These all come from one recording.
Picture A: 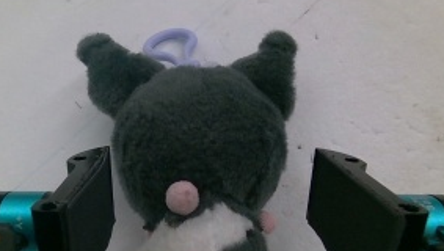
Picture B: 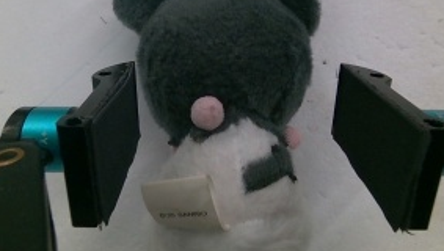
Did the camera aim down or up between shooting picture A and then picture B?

down

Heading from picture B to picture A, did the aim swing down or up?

up

